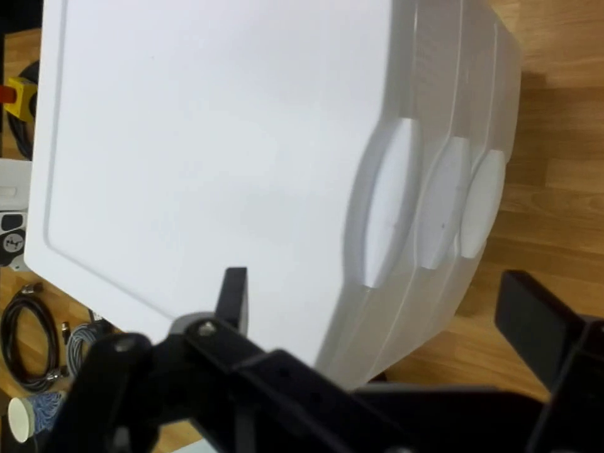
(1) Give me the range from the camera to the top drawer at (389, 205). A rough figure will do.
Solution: 23 centimeters.
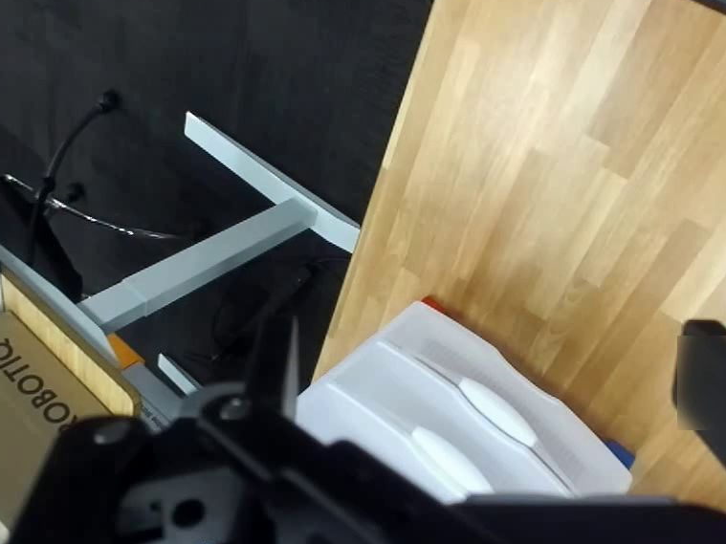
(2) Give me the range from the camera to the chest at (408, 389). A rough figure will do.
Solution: 63 centimeters.
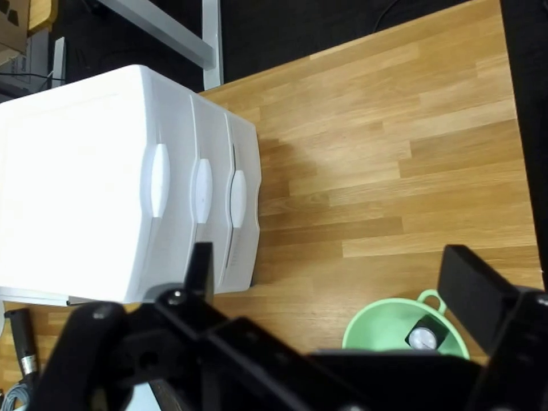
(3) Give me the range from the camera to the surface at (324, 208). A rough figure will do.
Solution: 66 centimeters.
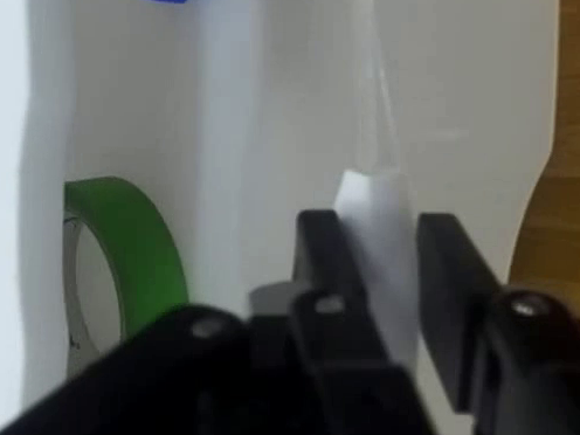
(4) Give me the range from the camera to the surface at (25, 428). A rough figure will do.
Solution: 10 centimeters.
